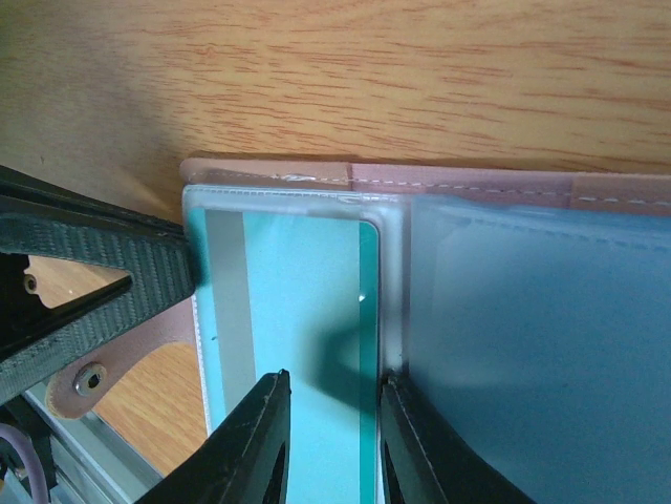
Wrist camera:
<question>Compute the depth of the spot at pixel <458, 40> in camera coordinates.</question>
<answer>About 2.8 inches from the camera.</answer>
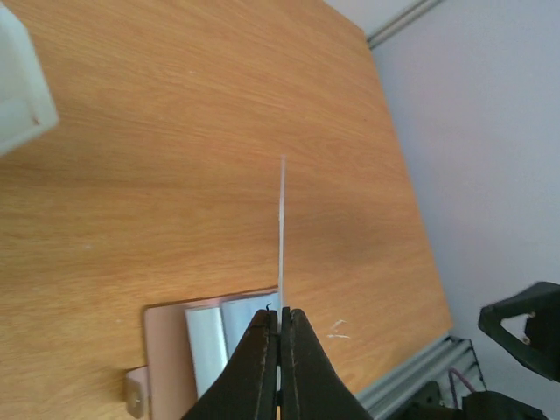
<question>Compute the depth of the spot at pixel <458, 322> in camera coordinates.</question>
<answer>About 27.3 inches from the camera.</answer>
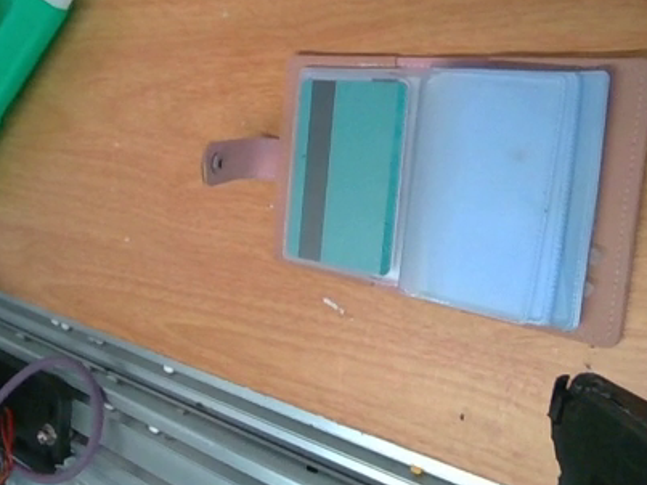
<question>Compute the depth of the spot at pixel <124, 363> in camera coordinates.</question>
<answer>About 15.8 inches from the camera.</answer>
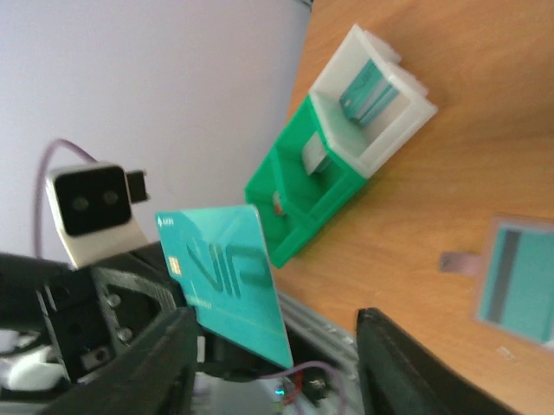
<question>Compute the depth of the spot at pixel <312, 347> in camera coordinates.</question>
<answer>About 19.8 inches from the camera.</answer>
